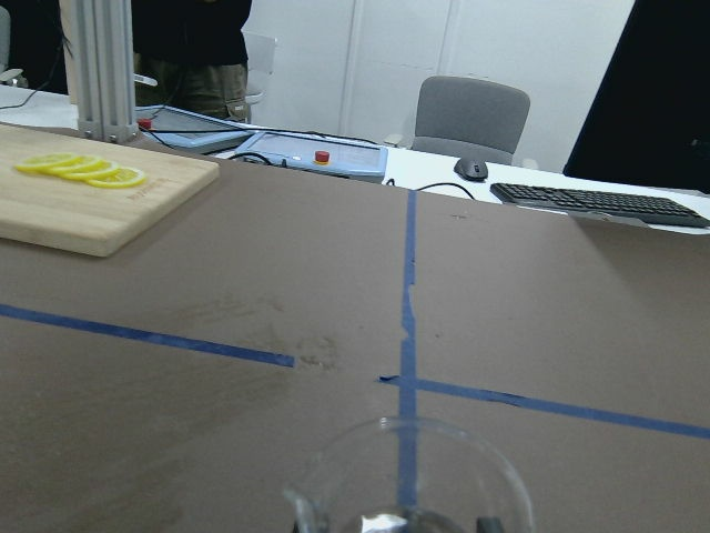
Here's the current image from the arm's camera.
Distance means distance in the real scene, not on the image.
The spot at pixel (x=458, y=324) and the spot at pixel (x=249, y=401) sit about 6.8 inches from each other.
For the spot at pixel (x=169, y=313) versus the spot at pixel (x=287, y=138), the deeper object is the spot at pixel (x=287, y=138).
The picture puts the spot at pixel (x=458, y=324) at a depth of 15.2 inches.
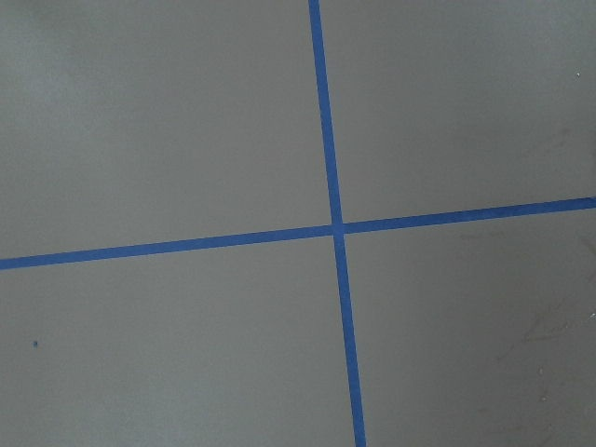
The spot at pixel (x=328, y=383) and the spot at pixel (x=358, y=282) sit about 3.9 inches from each other.
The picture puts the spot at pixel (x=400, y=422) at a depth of 15.8 inches.
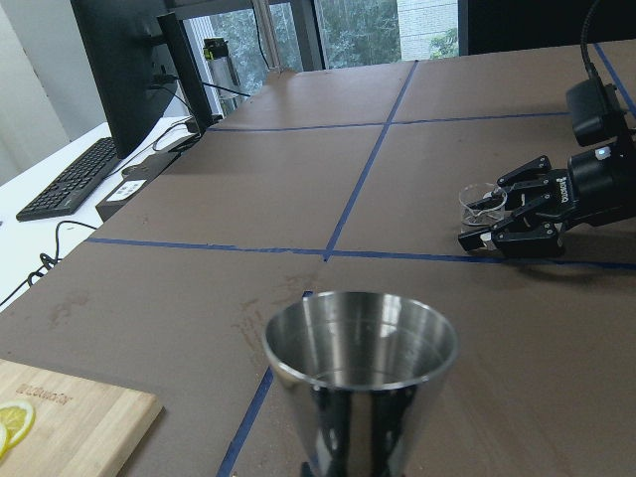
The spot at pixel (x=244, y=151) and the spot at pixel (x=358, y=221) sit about 14.2 inches from each other.
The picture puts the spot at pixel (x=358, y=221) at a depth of 24.2 inches.
